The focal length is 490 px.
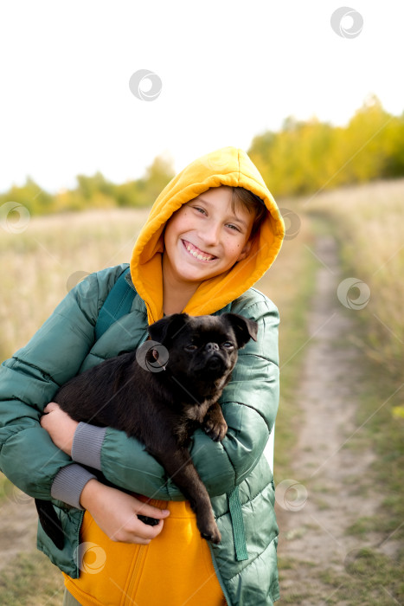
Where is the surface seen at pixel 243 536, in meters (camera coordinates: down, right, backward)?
(1.02, 0.18, -2.14)

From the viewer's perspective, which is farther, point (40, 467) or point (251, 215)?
point (251, 215)

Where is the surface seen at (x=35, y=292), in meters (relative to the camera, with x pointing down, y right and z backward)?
(-0.16, -2.52, -7.40)

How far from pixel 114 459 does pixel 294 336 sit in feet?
22.4

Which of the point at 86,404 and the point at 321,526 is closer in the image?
the point at 86,404

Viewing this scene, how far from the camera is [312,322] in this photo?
9695 millimetres

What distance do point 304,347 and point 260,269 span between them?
6243 mm

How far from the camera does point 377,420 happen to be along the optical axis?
232 inches

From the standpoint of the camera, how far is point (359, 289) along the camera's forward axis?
8.16m

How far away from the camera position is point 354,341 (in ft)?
27.8

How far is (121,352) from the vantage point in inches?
99.3

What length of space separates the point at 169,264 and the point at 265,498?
1.35 m

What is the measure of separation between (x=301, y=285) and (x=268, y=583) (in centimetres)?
1100

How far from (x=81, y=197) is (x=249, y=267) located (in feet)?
128

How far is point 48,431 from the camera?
2289 mm

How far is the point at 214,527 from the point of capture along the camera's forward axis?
2049 millimetres

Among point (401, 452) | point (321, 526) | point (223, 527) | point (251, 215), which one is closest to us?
point (223, 527)

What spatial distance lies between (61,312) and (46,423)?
53 centimetres

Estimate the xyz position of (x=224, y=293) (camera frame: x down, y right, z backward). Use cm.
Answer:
(-5, 12, -263)

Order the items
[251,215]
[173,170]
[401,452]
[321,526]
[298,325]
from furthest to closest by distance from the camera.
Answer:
[173,170], [298,325], [401,452], [321,526], [251,215]

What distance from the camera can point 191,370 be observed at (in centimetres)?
237

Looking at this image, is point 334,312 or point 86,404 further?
point 334,312

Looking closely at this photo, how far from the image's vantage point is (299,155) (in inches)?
1574
